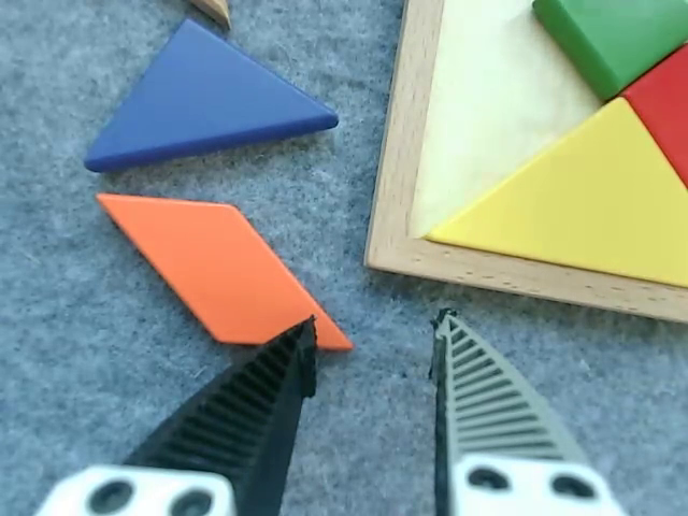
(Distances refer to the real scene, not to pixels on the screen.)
Query: How far does pixel column 596, row 385 sit from pixel column 433, row 29?
Result: Around 10.8 centimeters.
Query: Work out how far pixel column 143, row 103 is from pixel column 455, row 477.
Result: It comes to 11.0 centimeters.
Query: Which one's nearer, pixel column 596, row 385 or pixel column 455, row 477?
Result: Pixel column 455, row 477, it seems.
Query: Checking: how far is pixel column 571, row 277 from my camera right now?
Result: Estimated at 12.9 centimeters.
Query: Depth of pixel column 433, row 29 from the viewer?
Result: Looks like 13.1 centimeters.
Query: What's the distance to pixel column 114, row 188 from the camera position?
Result: Looks like 12.9 centimeters.
Query: What's the depth to pixel column 143, row 103?
Result: About 12.2 centimeters.
Query: Pixel column 681, row 477 to pixel column 571, row 277, how far?
Result: It's about 6.8 centimeters.
